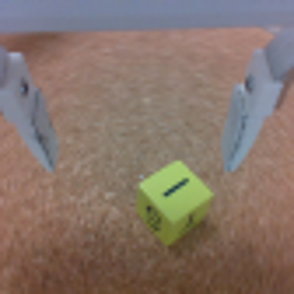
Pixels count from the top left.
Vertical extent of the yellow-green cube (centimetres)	3.7
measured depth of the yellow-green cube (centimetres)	22.2
